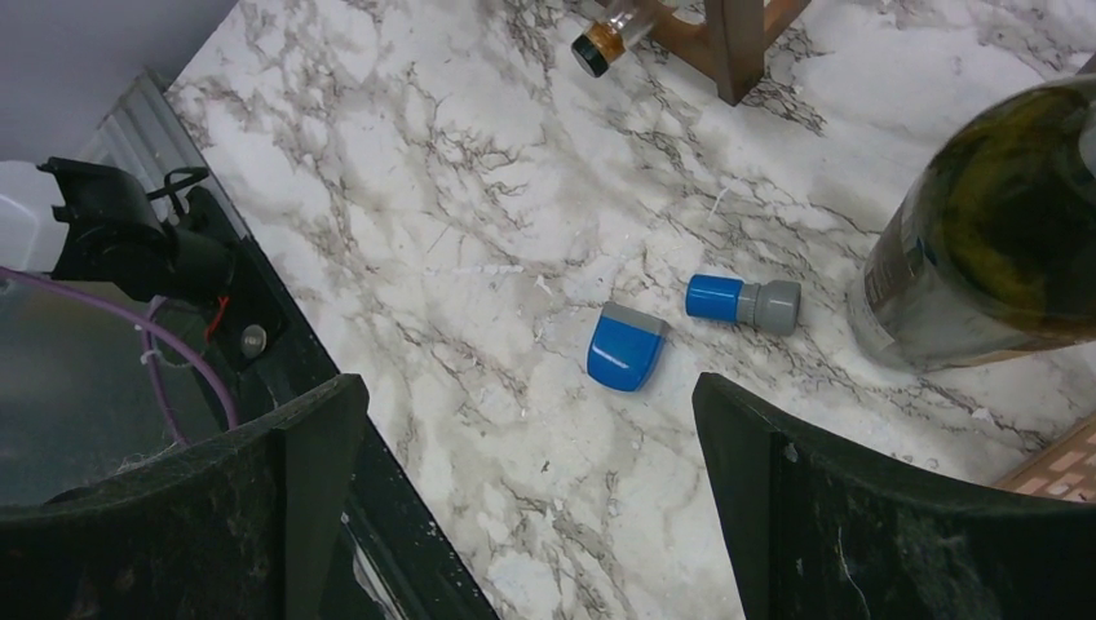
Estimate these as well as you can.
- Working rightmost-first in the camera view, which should be grasped before the other, the wine bottle near <972, 293> or the small blue plastic cap near <714, 291>?
A: the wine bottle
B: the small blue plastic cap
- A
- Reading the scene right to left like a line of text, which comes first, the wine bottle near <972, 293> or the small blue plastic cap near <714, 291>?
A: the small blue plastic cap
B: the wine bottle
- B
- Assuming they are the same real size, which would fill more of this camera's frame, the wine bottle near <972, 293> or the small blue plastic cap near <714, 291>?
A: the wine bottle
B: the small blue plastic cap
- A
